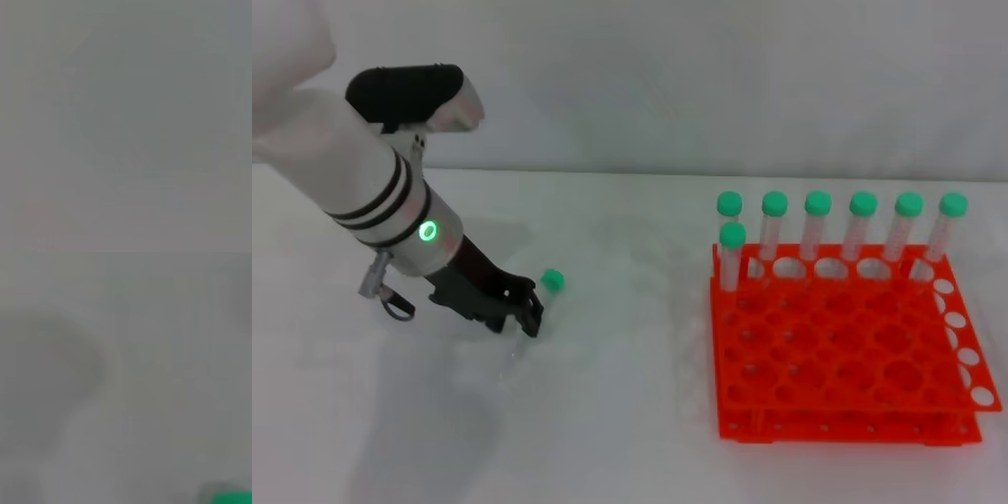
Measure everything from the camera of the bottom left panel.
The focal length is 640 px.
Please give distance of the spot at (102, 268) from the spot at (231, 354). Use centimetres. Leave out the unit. 5.8
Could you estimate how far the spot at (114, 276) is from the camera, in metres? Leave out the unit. 0.242
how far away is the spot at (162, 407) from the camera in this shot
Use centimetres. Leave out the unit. 22.9
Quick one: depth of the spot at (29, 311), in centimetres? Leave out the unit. 22.8
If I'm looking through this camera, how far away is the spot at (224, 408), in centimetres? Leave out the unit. 23.5
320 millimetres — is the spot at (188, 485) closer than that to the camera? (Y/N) Y
